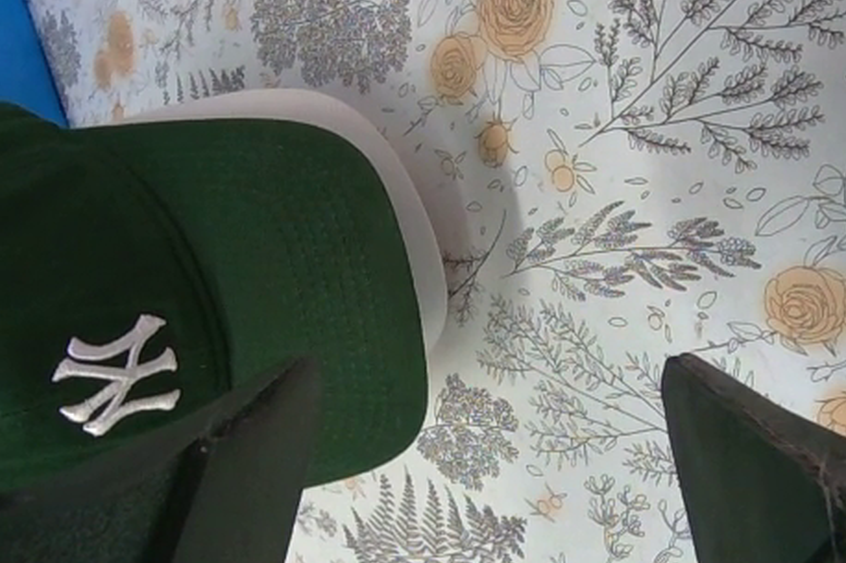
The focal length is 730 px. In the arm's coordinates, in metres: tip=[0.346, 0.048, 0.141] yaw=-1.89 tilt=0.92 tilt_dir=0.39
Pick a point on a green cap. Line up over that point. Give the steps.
Green cap: at (100, 279)
Where the gripper would land: (748, 262)
Error right in the picture ≈ -0.148 m
Error up in the picture ≈ -0.001 m
Picture right, in the arm's axes = (cos(yaw), sin(yaw)) = (cos(-1.89), sin(-1.89)) = (-0.314, -0.949)
Picture up, in the arm's axes = (-sin(yaw), cos(yaw)) = (0.949, -0.314)
Move = error right × picture right + error up × picture up = -0.148 × (-0.314, -0.949) + (-0.001) × (0.949, -0.314) = (0.046, 0.141) m
New position = tip + move = (0.346, 0.048) + (0.046, 0.141) = (0.392, 0.189) m
Length of the move = √(0.046² + 0.141²) = 0.148 m
Lined up to begin with (within 0.02 m)? 0.148 ≥ 0.02, so no
